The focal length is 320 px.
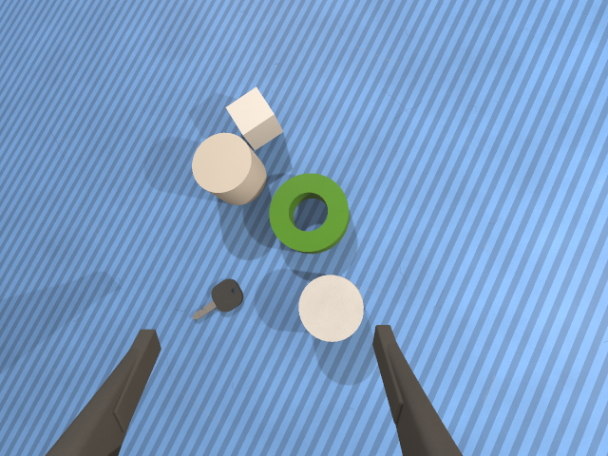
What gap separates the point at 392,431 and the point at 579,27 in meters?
0.355

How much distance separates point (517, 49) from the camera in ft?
0.874

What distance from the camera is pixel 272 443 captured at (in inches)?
9.78

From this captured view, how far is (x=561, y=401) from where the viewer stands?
220mm

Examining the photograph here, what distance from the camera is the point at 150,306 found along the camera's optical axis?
0.286 m

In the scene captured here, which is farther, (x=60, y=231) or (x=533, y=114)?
(x=60, y=231)

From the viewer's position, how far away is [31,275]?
1.027ft

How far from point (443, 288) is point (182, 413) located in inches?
9.26

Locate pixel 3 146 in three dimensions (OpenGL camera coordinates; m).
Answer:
(-0.328, 0.089, -0.347)

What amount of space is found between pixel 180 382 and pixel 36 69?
0.377 m

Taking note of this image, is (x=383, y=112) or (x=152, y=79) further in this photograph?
(x=152, y=79)

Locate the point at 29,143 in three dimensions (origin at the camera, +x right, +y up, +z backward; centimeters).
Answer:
(-29.4, 9.0, -34.2)

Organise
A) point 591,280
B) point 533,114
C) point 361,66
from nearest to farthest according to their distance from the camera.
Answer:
1. point 591,280
2. point 533,114
3. point 361,66

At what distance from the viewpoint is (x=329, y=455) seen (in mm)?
240

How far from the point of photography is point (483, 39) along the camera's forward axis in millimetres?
273

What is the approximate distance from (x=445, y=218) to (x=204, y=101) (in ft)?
0.811

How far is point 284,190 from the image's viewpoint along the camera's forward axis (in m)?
0.261
